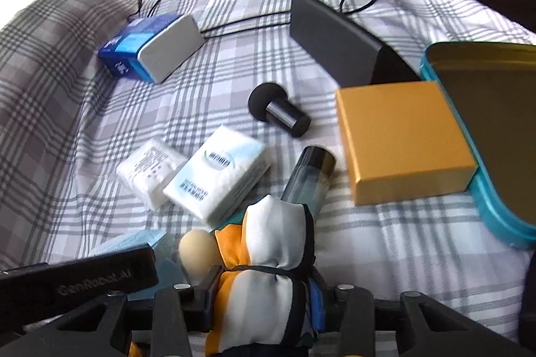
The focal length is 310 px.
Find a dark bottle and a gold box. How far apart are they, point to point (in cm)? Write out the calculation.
Dark bottle: at (309, 176), depth ≈ 20.8 cm
Gold box: at (402, 139), depth ≈ 18.7 cm
Offset across the image ≈ 6.5 cm
Depth offset = 20.8 - 18.7 = 2.1 cm
Distance = √(offset across the image² + depth offset²) = √(6.5² + 2.1²) = 6.8 cm
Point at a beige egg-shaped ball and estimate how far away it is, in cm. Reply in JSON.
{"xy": [198, 252], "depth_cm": 19.8}
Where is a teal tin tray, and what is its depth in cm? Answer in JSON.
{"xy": [509, 221], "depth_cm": 14.7}
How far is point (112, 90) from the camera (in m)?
0.433
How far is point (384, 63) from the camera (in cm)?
20.9
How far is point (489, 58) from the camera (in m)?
0.240
